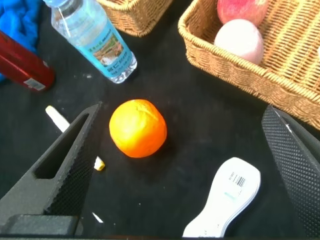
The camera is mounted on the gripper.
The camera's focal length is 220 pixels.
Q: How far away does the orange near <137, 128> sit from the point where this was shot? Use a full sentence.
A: Looking through the camera, the orange near <137, 128> is about 10.1 in away.
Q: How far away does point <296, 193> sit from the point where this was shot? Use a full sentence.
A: Looking through the camera, point <296, 193> is about 3.4 in away.
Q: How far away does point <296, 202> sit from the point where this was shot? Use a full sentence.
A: Looking through the camera, point <296, 202> is about 3.4 in away.
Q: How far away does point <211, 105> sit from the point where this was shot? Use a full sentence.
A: Looking through the camera, point <211, 105> is about 12.2 in away.
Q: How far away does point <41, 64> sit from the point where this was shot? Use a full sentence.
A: Looking through the camera, point <41, 64> is about 15.1 in away.
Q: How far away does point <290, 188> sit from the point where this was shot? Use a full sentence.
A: Looking through the camera, point <290, 188> is about 3.6 in away.
